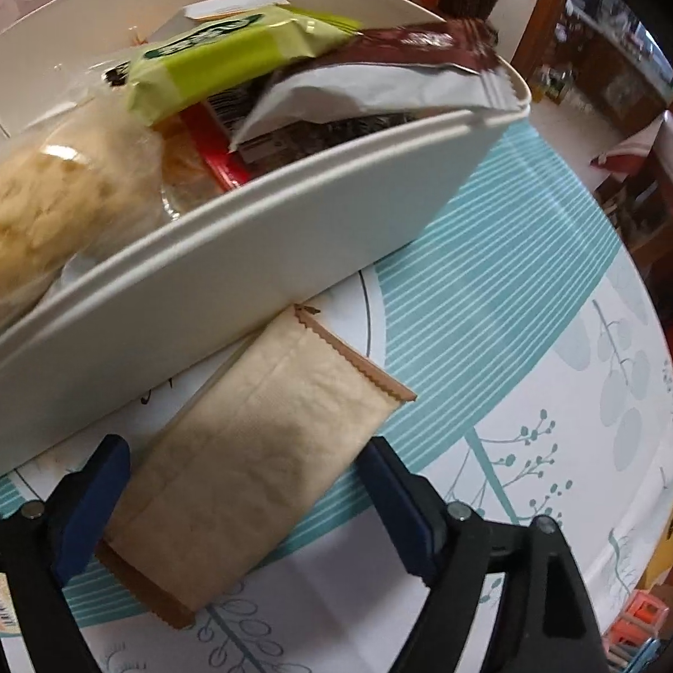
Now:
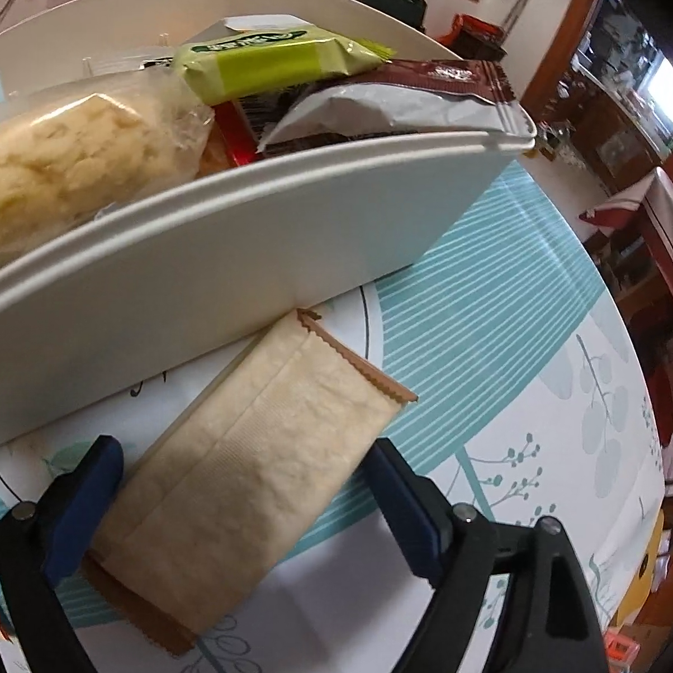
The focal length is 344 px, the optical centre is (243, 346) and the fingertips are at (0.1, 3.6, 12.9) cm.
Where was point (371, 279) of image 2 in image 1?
[370, 262]
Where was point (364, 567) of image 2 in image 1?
[371, 554]
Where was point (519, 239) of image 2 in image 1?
[528, 200]
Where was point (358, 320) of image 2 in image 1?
[358, 306]
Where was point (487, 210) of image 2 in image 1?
[492, 171]
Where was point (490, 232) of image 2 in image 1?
[497, 195]
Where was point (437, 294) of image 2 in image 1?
[443, 269]
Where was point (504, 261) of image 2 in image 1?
[513, 226]
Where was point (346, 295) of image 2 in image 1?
[344, 282]
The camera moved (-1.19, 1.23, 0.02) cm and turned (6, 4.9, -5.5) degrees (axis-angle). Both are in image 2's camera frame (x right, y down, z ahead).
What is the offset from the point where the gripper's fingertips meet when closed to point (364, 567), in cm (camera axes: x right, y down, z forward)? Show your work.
Match in image 1: (371, 554)
Lens distortion: significant, but it mostly cancels in the depth
With the camera's turn undone = (371, 554) rotated by (-6, -4.9, 5.5) degrees = (324, 611)
Disparity in y = 611 − 567 = 44 px
Pixels from centre = 611 − 346 = 265 px
Depth = (focal length × move down − pixels from centre × move ahead) / disparity = (344 × 1.23 − 265 × 0.02) / 44 = (423.12 − 5.3) / 44 = 417.82 / 44 = 9.5 cm
Right of the camera ≈ 4.2 cm
Down from the camera ≈ 7.6 cm
Offset = (right, down, depth) − fingertips = (4.2, 7.6, 9.5) − (0.1, 3.6, 12.9) = (4.1, 4.0, -3.4) cm
Between the fingers? no
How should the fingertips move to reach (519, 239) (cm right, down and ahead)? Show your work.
Match in image 1: (528, 200)
Lens distortion: too large to triangulate
Depth ≈ 15.3 cm
Right of the camera ≈ 17.1 cm
Down from the camera ≈ -6.6 cm
Offset = (right, down, depth) − fingertips = (17.1, -6.6, 15.3) − (0.1, 3.6, 12.9) = (17.0, -10.2, 2.4) cm
Between the fingers? no
